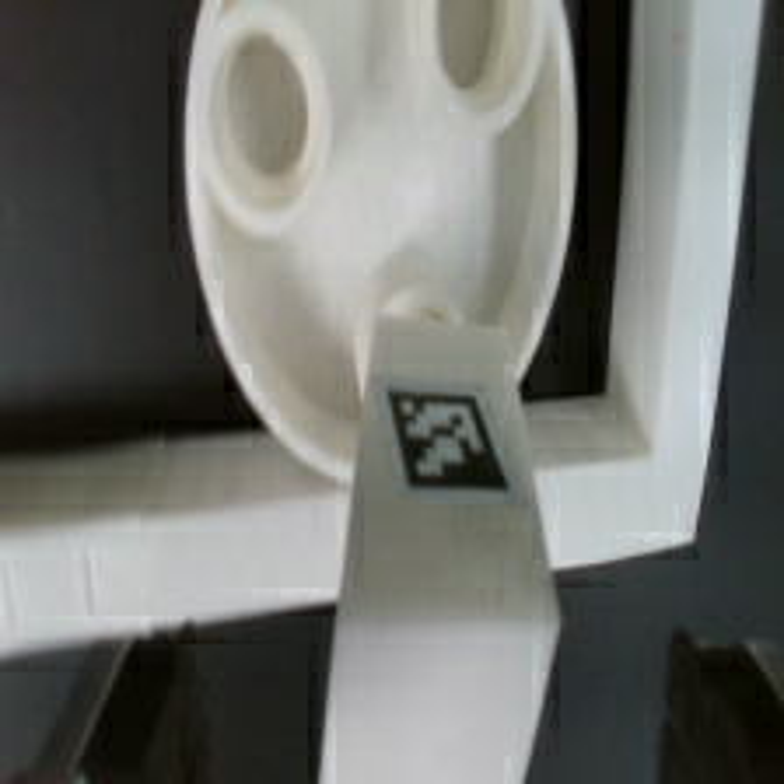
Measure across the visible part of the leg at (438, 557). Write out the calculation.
Actual size ~ 3.3 cm
Edges: (348, 547), (549, 571)
Size in pixels = sqrt((549 - 348)**2 + (571 - 547)**2) = 202 px
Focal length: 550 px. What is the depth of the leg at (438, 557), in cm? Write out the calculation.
Distance = focal length * actual size / size in pixels = 550 * 3.3 / 202 = 9.0 cm
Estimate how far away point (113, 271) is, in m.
0.165
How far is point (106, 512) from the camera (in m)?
0.154
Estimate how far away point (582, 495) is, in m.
0.174
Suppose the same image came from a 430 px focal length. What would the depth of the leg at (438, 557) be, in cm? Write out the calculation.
Distance = focal length * actual size / size in pixels = 430 * 3.3 / 202 = 7.0 cm
